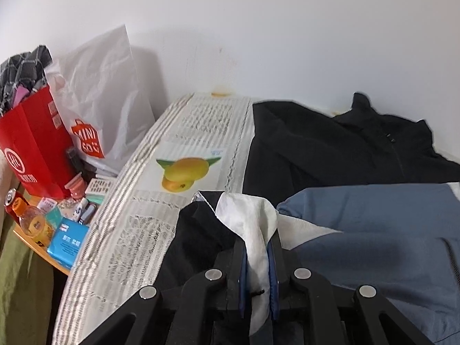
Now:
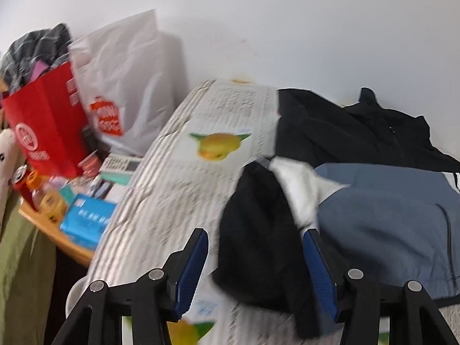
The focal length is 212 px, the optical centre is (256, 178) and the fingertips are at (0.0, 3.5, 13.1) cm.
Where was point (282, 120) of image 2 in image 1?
[255, 139]
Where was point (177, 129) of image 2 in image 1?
[145, 155]
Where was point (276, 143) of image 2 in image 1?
[246, 167]
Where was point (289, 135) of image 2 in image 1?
[261, 157]
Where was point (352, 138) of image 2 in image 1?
[340, 153]
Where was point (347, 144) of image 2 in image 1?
[334, 162]
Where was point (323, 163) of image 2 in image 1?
[303, 188]
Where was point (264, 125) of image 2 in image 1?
[240, 144]
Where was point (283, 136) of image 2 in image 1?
[255, 158]
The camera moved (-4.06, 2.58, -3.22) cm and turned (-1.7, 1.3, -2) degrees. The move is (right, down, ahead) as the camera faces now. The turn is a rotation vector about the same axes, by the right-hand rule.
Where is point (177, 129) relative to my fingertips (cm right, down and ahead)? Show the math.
Same point in image 1: (145, 155)
Lens distortion: too large to triangulate
Estimated depth ~ 28.9 cm
Right of the camera ~ -11.5 cm
Down from the camera ~ -7.1 cm
Offset = (right, down, depth) - fingertips = (-11.5, -7.1, 28.9) - (0.0, 3.5, 13.1) = (-11.5, -10.6, 15.8) cm
Between the fingers? no
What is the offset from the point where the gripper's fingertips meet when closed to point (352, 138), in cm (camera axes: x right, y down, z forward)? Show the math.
Same point in image 1: (340, 153)
Lens distortion: too large to triangulate
Estimated depth ~ 30.1 cm
Right of the camera ~ 15.0 cm
Down from the camera ~ -6.2 cm
Offset = (right, down, depth) - fingertips = (15.0, -6.2, 30.1) - (0.0, 3.5, 13.1) = (15.0, -9.7, 17.0) cm
Between the fingers? no
